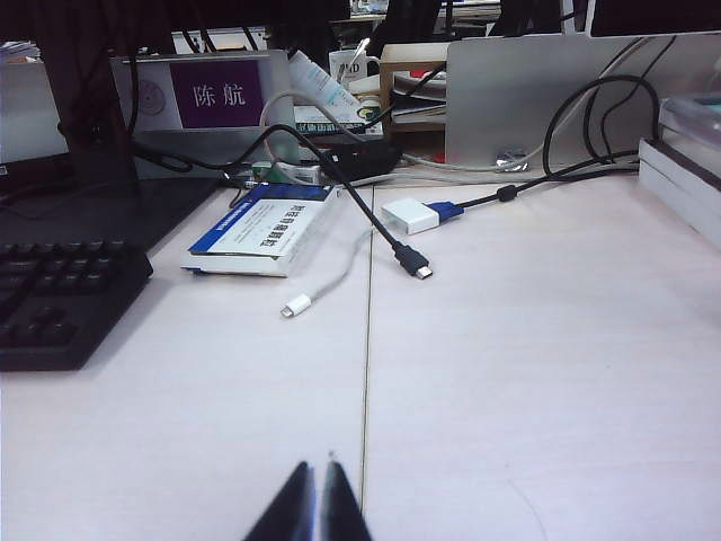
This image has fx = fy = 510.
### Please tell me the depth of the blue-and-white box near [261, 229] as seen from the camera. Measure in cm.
50.6 centimeters.

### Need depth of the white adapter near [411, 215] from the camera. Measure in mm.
539 millimeters.

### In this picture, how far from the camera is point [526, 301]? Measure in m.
0.414 meters.

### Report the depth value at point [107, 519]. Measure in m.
0.262 meters.

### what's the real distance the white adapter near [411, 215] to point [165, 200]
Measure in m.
0.307 meters.

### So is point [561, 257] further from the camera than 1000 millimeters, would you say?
No.

